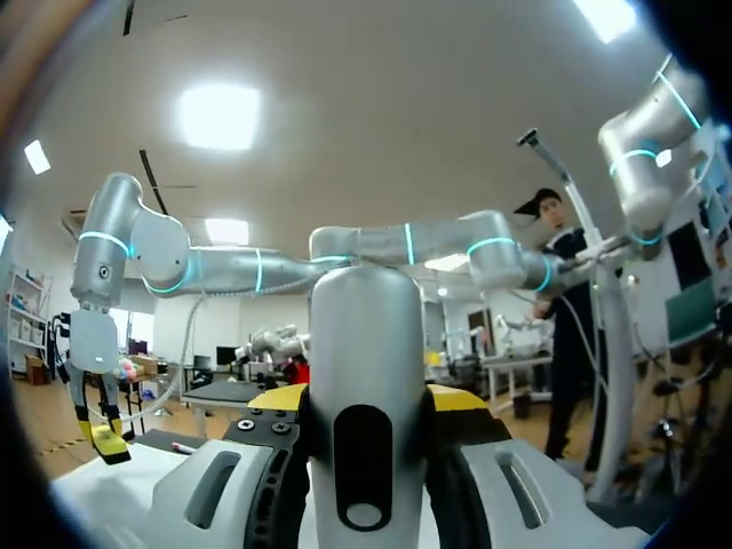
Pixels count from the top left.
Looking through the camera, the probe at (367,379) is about 82 mm away.
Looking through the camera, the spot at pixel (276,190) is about 2269 mm away.
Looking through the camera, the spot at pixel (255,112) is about 1339 mm away.
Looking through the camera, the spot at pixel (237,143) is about 1499 mm away.
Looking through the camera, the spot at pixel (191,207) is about 2180 mm away.
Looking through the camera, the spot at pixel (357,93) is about 1337 mm away.
